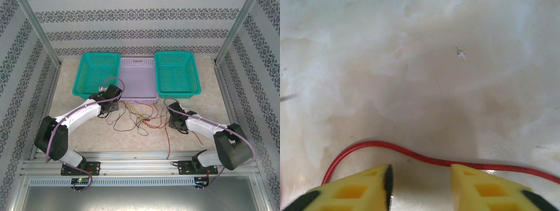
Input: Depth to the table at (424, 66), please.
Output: 3.6 in.
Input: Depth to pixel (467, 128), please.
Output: 3.7 in.
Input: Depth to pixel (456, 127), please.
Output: 3.7 in.
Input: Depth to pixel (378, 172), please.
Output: 3.1 in.
